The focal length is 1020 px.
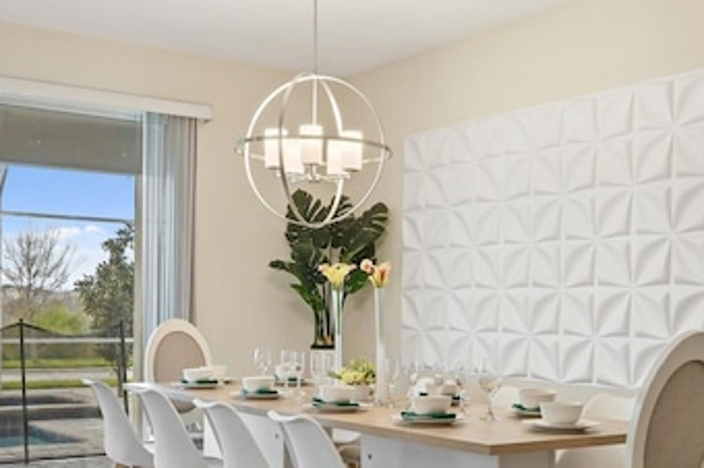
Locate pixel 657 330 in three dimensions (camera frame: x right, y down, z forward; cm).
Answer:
(145, 46, 473)

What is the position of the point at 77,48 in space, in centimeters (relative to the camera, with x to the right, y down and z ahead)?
(-164, -111, 643)

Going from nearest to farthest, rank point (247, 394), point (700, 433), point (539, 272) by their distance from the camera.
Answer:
point (700, 433) < point (247, 394) < point (539, 272)

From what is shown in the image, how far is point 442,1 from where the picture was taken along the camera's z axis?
18.1 ft

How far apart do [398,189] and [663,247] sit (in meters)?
2.33

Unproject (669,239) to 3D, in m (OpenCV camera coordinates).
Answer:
(1.50, 0.02, 4.70)

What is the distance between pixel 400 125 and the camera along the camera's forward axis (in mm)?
6731

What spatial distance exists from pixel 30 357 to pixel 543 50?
3.49 m

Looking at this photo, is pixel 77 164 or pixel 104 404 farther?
pixel 77 164

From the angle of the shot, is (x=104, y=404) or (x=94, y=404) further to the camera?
(x=94, y=404)

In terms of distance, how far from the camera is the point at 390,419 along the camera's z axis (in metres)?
3.69

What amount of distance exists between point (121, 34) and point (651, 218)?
343cm

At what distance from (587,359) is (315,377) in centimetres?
148

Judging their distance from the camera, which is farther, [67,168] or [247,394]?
[67,168]

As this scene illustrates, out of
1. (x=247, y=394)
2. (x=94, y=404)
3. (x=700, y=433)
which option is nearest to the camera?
(x=700, y=433)

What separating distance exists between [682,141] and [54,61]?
3750mm

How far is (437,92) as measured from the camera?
21.0ft

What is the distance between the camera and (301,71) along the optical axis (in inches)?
285

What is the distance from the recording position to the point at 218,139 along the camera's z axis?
22.8 ft

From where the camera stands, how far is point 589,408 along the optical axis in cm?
394

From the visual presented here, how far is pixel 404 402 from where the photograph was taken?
4.27 meters

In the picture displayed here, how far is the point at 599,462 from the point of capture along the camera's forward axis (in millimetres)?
4013

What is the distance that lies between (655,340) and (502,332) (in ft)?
3.68
